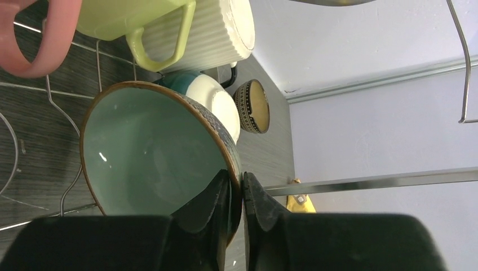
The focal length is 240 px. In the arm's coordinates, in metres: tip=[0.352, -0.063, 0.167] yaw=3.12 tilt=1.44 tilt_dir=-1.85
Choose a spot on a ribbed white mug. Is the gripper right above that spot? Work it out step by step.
Ribbed white mug: pixel (221, 39)
Spot straight below the gripper: (142, 179)
Error right in the picture ≈ 0.009 m
Error up in the picture ≈ 0.119 m
Picture right, in the arm's axes = (cos(yaw), sin(yaw)) = (cos(3.12), sin(3.12)) = (-1.000, 0.022)
Picture up, in the arm's axes = (-sin(yaw), cos(yaw)) = (-0.022, -1.000)
Move = error right × picture right + error up × picture up = 0.009 × (-1.000, 0.022) + 0.119 × (-0.022, -1.000) = (-0.012, -0.119) m
New position = tip + move = (0.352, -0.063) + (-0.012, -0.119) = (0.340, -0.182) m
Distance to move = √((-0.012)² + (-0.119)²) = 0.120 m
Lined up (within 0.02 m)? 0.120 ≥ 0.02, so no
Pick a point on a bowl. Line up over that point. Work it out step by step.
Bowl: pixel (249, 96)
Spot straight below the gripper: (142, 179)
Error right in the picture ≈ 0.226 m
Error up in the picture ≈ 0.206 m
Picture right, in the arm's axes = (cos(yaw), sin(yaw)) = (cos(3.12), sin(3.12)) = (-1.000, 0.022)
Picture up, in the arm's axes = (-sin(yaw), cos(yaw)) = (-0.022, -1.000)
Move = error right × picture right + error up × picture up = 0.226 × (-1.000, 0.022) + 0.206 × (-0.022, -1.000) = (-0.231, -0.201) m
New position = tip + move = (0.352, -0.063) + (-0.231, -0.201) = (0.121, -0.264) m
Distance to move = √((-0.231)² + (-0.201)²) = 0.306 m
Lined up before the move (within 0.02 m)? 0.306 ≥ 0.02, so no
